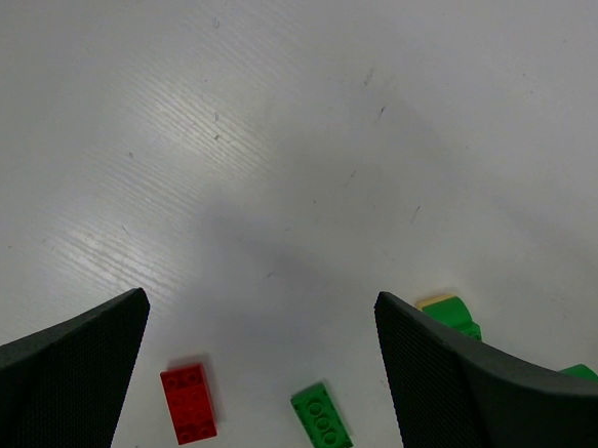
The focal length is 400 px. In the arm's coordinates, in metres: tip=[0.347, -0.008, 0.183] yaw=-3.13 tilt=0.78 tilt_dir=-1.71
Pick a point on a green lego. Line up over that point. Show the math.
Green lego: pixel (316, 412)
Where the gripper would land: (238, 247)
Gap right in the picture ≈ 0.064 m
Gap up in the picture ≈ -0.142 m
Picture right, in the arm's axes = (cos(yaw), sin(yaw)) = (cos(-3.13), sin(-3.13)) = (-1.000, -0.012)
Picture up, in the arm's axes = (-sin(yaw), cos(yaw)) = (0.012, -1.000)
Move = gap right × picture right + gap up × picture up = 0.064 × (-1.000, -0.012) + (-0.142) × (0.012, -1.000) = (-0.066, 0.141) m
Target = tip + move = (0.347, -0.008) + (-0.066, 0.141) = (0.281, 0.133) m
Length of the move = √((-0.066)² + 0.141²) = 0.156 m
Already lined up (within 0.02 m)? 0.156 ≥ 0.02, so no
